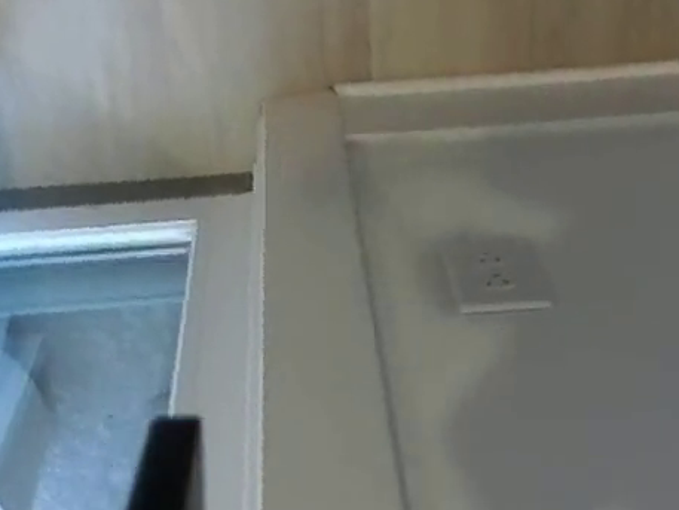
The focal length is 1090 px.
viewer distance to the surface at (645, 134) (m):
1.117
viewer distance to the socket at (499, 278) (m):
0.864
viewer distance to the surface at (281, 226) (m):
0.948
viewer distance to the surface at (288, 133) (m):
1.155
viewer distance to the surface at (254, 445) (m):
0.696
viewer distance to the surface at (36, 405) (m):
1.353
